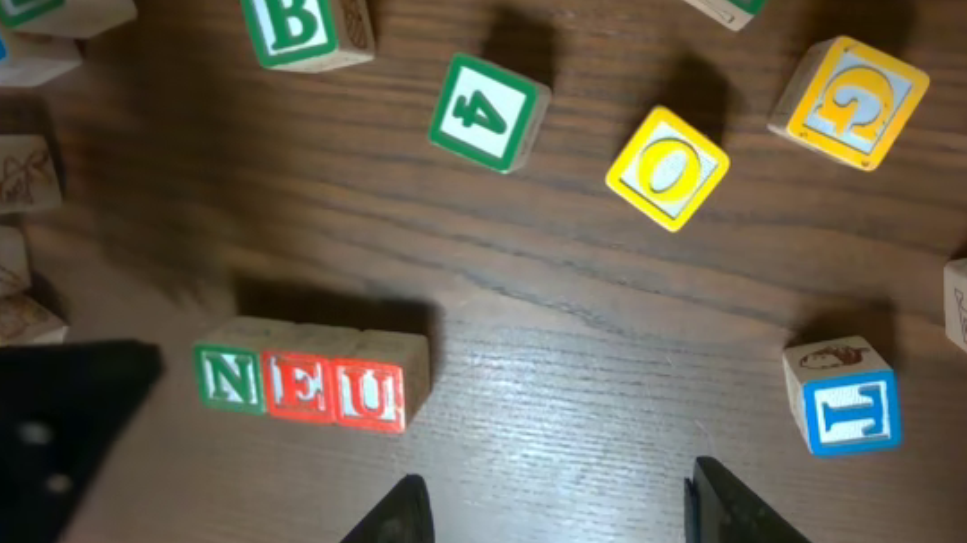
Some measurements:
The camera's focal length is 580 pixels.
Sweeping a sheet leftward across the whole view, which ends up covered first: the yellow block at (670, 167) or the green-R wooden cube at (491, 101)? The yellow block.
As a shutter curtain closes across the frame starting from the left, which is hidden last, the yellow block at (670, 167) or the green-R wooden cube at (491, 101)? The yellow block.
